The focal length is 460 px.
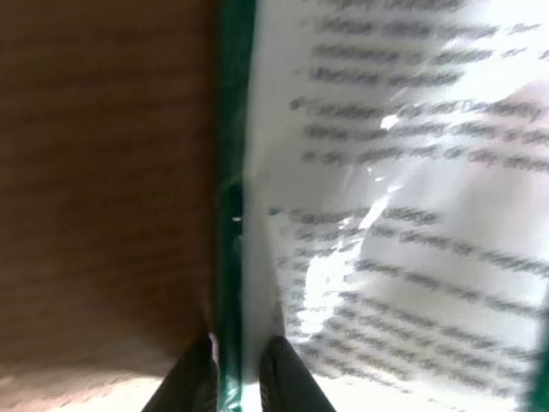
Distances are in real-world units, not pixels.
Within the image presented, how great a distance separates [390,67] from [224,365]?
0.064 metres

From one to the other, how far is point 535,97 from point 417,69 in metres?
0.022

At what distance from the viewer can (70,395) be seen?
0.288ft

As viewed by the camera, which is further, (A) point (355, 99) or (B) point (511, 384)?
(B) point (511, 384)

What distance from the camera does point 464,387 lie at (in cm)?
10.1

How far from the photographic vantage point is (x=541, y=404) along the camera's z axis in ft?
0.349

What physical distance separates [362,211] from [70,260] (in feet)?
0.170

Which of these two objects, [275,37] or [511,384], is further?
[511,384]

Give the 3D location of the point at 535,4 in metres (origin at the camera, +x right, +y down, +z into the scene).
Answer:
(0.040, -0.031, 0.074)

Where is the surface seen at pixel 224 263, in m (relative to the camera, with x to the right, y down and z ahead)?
(-0.009, 0.010, 0.085)

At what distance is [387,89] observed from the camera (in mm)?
75

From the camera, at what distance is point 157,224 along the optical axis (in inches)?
3.21

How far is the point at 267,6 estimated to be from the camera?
0.069m

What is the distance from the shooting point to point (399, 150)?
0.262 feet

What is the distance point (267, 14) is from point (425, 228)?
46 mm

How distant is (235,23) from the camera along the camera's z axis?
0.071 metres

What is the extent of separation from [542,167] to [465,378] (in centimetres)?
4.6

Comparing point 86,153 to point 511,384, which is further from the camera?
point 511,384

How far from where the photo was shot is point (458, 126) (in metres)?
0.080

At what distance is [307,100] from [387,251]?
0.103 feet

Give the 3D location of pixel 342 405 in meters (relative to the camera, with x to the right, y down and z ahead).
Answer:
(0.014, 0.043, 0.101)
